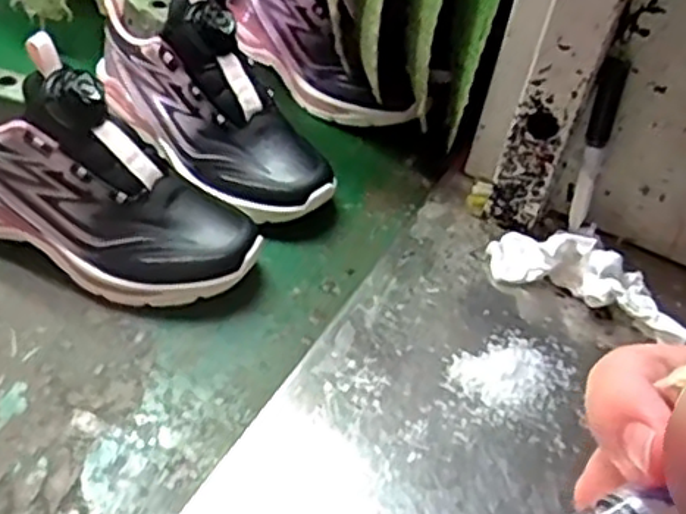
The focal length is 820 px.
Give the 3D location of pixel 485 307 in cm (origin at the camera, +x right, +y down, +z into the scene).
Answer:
(9.6, 3.4, 55.6)

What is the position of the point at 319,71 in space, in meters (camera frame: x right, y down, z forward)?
(-0.021, -0.162, 0.710)

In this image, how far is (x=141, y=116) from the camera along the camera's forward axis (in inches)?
25.10

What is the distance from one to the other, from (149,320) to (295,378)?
0.396 ft

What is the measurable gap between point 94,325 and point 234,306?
0.093 m

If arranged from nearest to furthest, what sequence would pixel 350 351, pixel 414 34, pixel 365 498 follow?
pixel 365 498
pixel 350 351
pixel 414 34

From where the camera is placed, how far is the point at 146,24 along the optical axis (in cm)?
62.1

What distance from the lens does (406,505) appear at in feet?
1.454

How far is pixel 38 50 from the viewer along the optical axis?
0.505 meters

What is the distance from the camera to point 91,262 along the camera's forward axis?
0.543 meters

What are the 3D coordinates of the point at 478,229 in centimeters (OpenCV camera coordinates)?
(10.1, -2.0, 60.9)

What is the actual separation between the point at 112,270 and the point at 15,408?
10.5cm

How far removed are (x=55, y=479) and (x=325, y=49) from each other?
16.29 inches

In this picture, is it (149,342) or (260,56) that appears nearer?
(149,342)

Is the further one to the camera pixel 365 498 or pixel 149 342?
pixel 149 342

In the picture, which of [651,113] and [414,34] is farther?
[414,34]

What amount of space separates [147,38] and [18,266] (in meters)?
0.196

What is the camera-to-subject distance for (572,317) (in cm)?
56.3

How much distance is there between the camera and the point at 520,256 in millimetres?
578

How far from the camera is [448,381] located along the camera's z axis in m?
0.508

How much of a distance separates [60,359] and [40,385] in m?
0.022

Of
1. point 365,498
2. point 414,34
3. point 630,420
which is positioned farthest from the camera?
point 414,34

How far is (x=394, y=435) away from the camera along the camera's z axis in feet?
1.561
